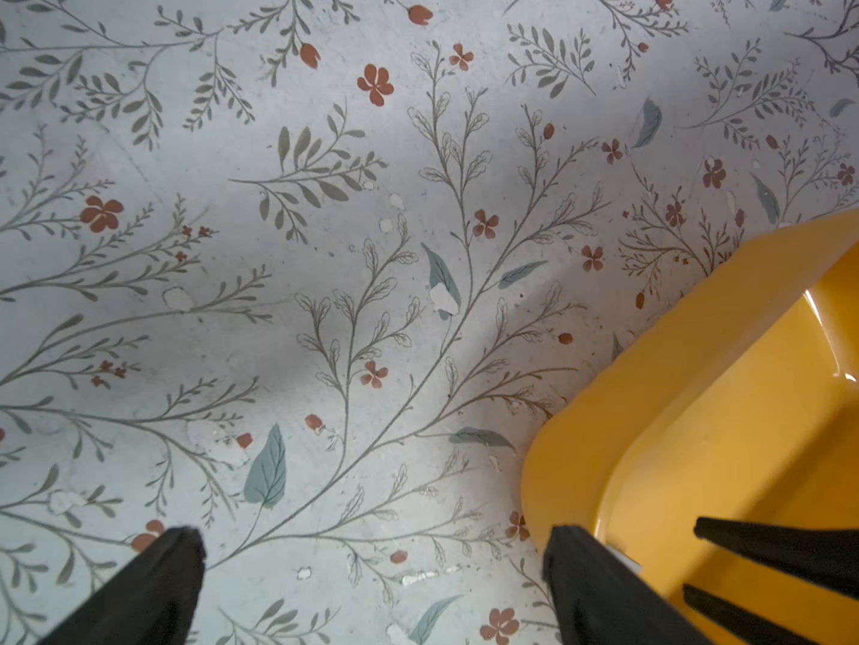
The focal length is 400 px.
Q1. How far must the end effector move forward until its tips are level with the yellow tray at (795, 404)? Tell me briefly.
A1. About 131 mm along the axis.

Q2. In this wrist-cam shot, is the yellow tray on the left or the right side of the fingers? Tell me briefly.
A2. Right, I think.

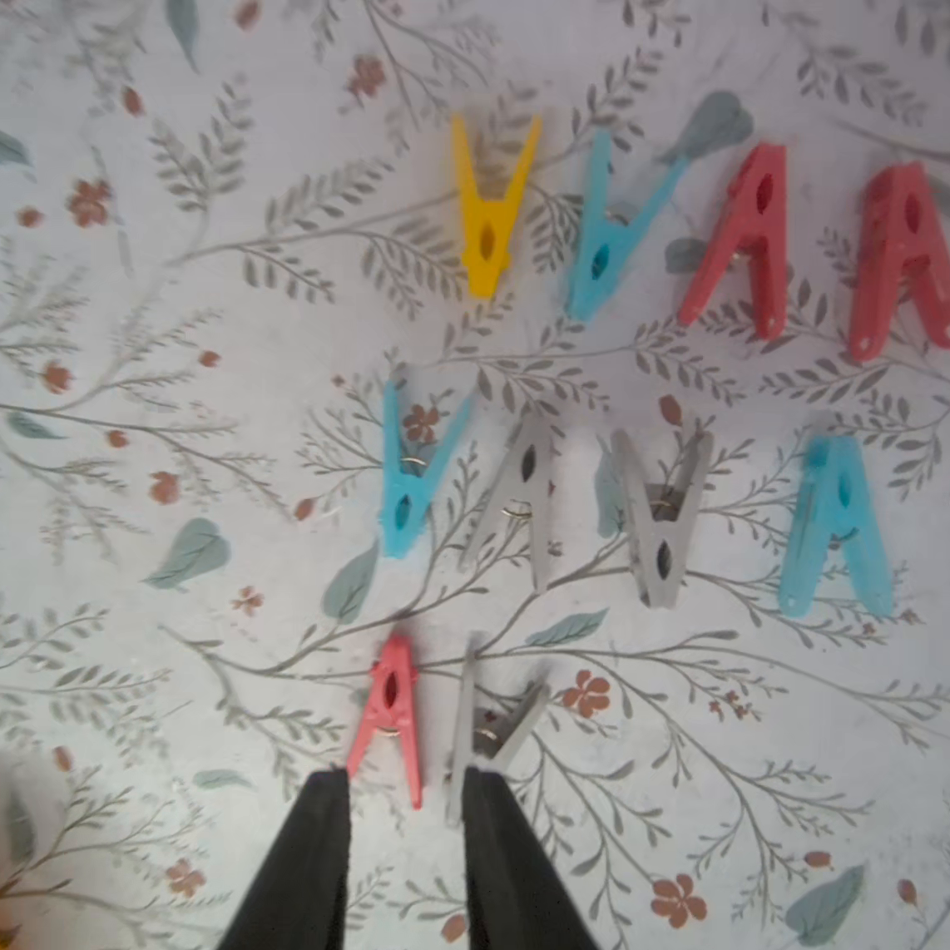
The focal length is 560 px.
Q3. How far must the end effector move forward until its tips are level with the red clothespin at (901, 240)? Tell me briefly.
A3. About 126 mm along the axis.

Q4. In this wrist-cam shot, is the red clothespin at (901, 240) on the left or the right side of the fingers? Tell me briefly.
A4. Right, I think.

